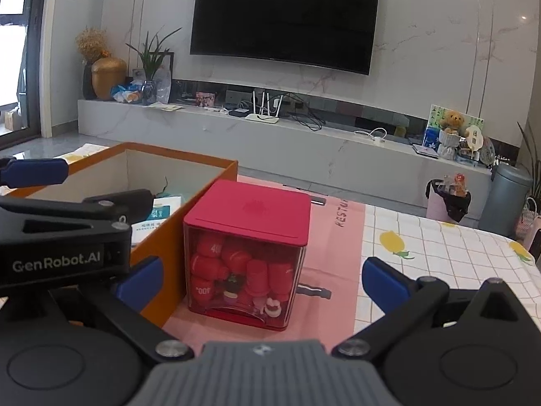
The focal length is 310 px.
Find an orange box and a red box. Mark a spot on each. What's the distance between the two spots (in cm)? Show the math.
Orange box: at (127, 166), depth ≈ 48.6 cm
Red box: at (244, 234), depth ≈ 26.5 cm
Offset in the image plane ≈ 22.6 cm
Depth offset = 48.6 − 26.5 = 22.1 cm
Total distance = √(offset in the image plane² + depth offset²) = √(22.6² + 22.1²) = 31.6 cm
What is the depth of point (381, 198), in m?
1.661
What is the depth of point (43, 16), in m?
1.676
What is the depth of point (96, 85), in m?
2.020
